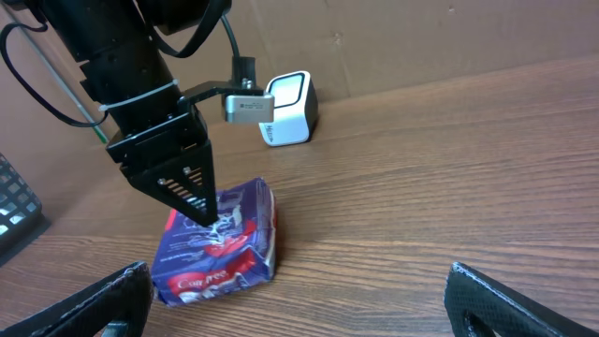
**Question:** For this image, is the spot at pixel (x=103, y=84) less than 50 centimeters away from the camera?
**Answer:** Yep.

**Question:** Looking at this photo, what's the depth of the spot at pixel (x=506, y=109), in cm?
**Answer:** 42.1 centimeters.

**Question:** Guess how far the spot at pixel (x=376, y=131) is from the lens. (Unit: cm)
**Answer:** 48.5 centimeters.

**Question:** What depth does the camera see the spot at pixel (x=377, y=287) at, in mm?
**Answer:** 268 millimeters.

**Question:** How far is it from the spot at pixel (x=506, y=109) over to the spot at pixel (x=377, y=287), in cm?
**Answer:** 33.0 centimeters.

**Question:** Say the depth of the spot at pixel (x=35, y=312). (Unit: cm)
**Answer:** 39.5 centimeters.

